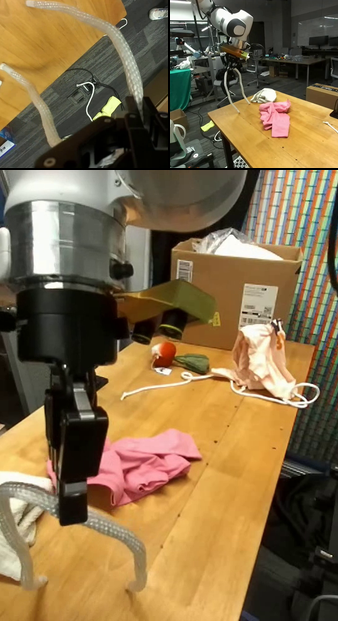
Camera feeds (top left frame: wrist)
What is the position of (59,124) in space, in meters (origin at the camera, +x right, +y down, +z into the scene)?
(-0.224, 0.373, 1.686)

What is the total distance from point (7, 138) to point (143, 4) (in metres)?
1.53

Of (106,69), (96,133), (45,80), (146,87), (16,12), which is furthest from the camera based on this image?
(146,87)

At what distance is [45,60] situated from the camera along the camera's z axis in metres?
0.40

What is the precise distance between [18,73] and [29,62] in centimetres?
3.3

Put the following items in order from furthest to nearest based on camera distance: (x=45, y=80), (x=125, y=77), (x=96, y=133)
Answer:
(x=125, y=77) > (x=45, y=80) > (x=96, y=133)

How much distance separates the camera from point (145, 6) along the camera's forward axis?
55.60 inches

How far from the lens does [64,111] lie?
162.8 centimetres

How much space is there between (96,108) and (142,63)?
63.5cm

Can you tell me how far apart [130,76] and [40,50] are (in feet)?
0.87

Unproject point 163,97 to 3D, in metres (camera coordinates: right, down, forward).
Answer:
(0.797, 0.135, 1.705)

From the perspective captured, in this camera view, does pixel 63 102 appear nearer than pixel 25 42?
No

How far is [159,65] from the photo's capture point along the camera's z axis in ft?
5.91

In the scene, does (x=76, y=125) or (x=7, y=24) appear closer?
(x=7, y=24)

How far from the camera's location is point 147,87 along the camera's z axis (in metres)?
1.86

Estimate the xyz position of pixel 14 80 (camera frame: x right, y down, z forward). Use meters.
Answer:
(-0.144, -0.007, 0.396)

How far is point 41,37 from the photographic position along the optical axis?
1.207 ft

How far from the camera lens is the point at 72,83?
4.936 ft

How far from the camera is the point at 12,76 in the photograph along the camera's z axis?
0.37 meters

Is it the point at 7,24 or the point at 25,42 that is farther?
the point at 25,42

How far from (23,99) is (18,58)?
101mm

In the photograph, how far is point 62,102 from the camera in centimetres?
156.7

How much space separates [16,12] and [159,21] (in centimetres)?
151.0
